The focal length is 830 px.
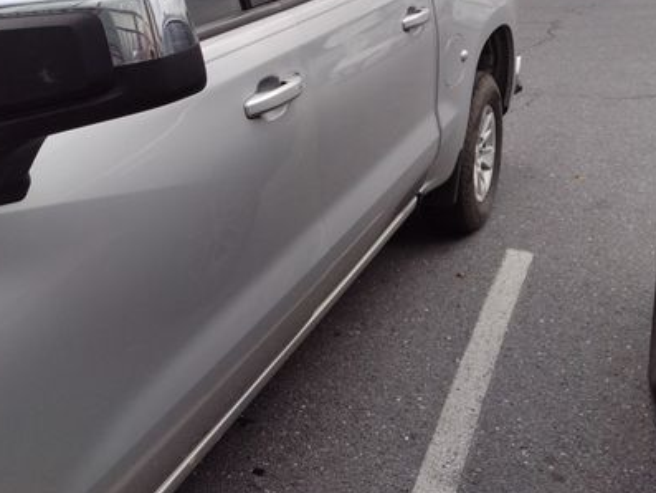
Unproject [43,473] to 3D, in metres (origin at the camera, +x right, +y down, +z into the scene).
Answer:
(-0.48, 0.38, 1.38)

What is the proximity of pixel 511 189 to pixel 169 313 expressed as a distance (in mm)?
3323

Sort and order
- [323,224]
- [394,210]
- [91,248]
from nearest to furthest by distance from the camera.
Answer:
1. [91,248]
2. [323,224]
3. [394,210]

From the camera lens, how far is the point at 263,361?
2.15 m

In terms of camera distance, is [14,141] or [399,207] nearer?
[14,141]

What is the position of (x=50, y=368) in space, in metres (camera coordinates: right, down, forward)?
(-0.46, 0.20, 1.38)

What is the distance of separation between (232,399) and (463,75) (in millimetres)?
1984

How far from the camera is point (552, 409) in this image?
2.75 m

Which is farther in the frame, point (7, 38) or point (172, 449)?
point (172, 449)

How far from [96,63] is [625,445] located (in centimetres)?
212

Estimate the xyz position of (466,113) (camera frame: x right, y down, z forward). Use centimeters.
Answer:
(59, -57, 359)

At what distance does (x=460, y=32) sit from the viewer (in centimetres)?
339

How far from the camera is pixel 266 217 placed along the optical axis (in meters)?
2.02

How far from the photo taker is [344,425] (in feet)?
8.90

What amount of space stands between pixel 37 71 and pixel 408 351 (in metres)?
2.30

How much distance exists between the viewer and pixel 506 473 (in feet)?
8.11

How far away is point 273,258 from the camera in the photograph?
2090mm

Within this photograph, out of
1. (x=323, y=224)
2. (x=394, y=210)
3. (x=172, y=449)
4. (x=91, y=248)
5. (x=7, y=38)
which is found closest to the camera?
(x=7, y=38)

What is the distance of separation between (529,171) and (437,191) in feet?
4.53

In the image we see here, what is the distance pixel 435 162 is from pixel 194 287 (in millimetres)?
1733

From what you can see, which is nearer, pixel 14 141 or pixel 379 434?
pixel 14 141

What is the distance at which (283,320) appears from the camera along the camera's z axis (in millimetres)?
2191

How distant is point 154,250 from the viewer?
1.60 m
